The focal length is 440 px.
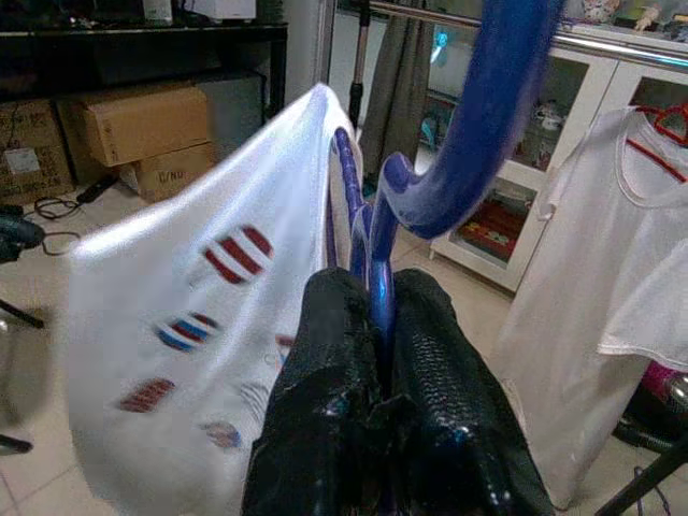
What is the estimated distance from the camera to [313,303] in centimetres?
8.0

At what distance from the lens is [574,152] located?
2.633 feet

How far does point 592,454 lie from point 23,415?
1.252m

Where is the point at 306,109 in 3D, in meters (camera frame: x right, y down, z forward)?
(-0.018, -0.072, 0.214)

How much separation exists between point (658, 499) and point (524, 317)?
0.502m

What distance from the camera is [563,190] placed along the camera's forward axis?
0.829 metres

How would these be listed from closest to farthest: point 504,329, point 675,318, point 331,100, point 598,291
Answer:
point 331,100
point 675,318
point 598,291
point 504,329

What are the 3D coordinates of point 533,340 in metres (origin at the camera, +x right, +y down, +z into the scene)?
(0.416, 0.189, 0.938)

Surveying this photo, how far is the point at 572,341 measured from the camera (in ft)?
2.674

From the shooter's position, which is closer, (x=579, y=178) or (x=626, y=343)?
(x=626, y=343)

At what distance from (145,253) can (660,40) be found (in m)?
1.225

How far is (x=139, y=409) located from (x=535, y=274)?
81.6cm

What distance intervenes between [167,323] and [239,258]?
87 millimetres

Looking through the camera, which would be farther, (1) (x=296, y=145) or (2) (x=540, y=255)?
(2) (x=540, y=255)

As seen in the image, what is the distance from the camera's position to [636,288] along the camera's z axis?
24.07 inches

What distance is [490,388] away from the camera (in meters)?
0.064

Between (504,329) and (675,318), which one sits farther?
(504,329)

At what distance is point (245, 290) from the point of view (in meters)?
0.275

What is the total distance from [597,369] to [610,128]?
0.414m

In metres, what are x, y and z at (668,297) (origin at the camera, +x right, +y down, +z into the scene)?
(0.440, 0.059, 0.581)

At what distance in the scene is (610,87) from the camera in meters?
1.075

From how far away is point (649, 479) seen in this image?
31.02 inches

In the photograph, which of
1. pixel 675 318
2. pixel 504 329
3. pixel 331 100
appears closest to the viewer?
pixel 331 100
